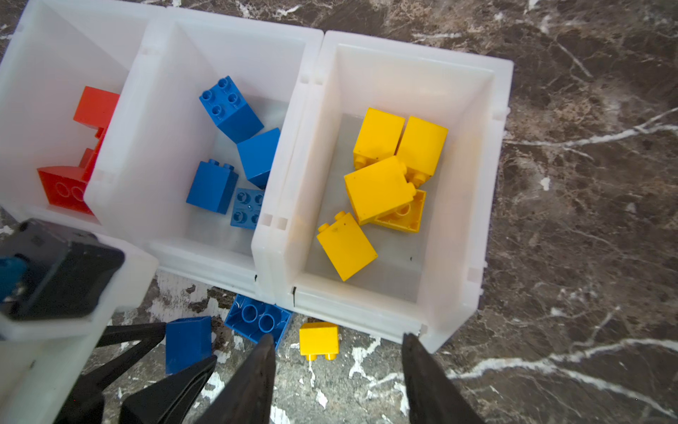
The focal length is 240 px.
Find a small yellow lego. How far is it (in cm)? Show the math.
Location: (424, 136)
Endpoints: (398, 146), (438, 160)
Apparent size = √((438 − 398)² + (160 − 146)²) = 42 px
True size ≈ 3.2 cm
Distance from the camera = focal length × true size / apparent size = 240 × 3.2 / 42 = 18.3 cm
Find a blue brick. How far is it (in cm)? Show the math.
Location: (255, 318)
Endpoints: (230, 308), (284, 332)
Apparent size = √((284 − 230)² + (332 − 308)²) = 59 px
True size ≈ 4.8 cm
Distance from the camera = focal length × true size / apparent size = 240 × 4.8 / 59 = 19.5 cm
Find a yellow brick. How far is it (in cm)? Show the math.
Location: (342, 239)
Endpoints: (332, 224), (360, 269)
Apparent size = √((360 − 332)² + (269 − 224)²) = 53 px
True size ≈ 3.8 cm
Distance from the camera = focal length × true size / apparent size = 240 × 3.8 / 53 = 17.2 cm
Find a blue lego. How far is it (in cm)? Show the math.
Location: (224, 103)
Endpoints: (214, 123), (246, 101)
Apparent size = √((246 − 214)² + (123 − 101)²) = 39 px
True size ≈ 3.1 cm
Distance from the camera = focal length × true size / apparent size = 240 × 3.1 / 39 = 19.1 cm
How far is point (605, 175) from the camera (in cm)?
20.5
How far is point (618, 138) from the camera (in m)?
0.21
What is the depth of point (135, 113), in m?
0.16
